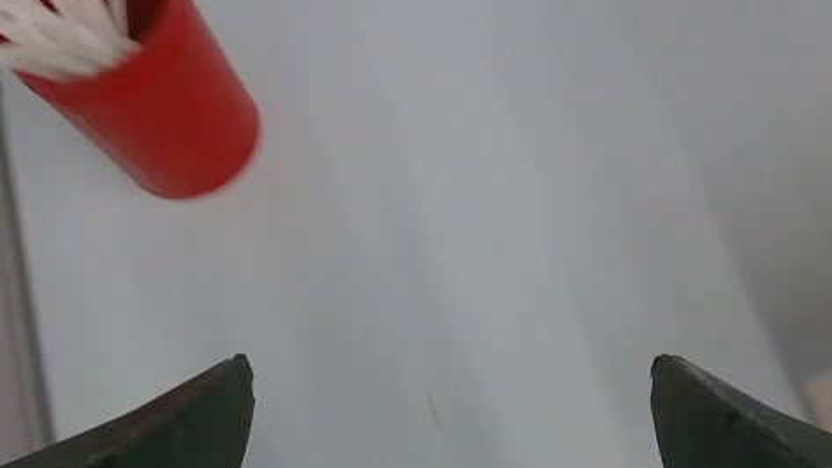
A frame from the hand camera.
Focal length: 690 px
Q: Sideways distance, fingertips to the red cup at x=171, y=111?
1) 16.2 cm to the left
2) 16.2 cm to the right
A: 1)
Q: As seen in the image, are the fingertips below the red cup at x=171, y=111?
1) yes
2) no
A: 1)
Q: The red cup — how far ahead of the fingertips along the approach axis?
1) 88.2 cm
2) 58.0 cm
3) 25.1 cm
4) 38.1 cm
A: 3)
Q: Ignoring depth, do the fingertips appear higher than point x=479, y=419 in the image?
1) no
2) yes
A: 2)
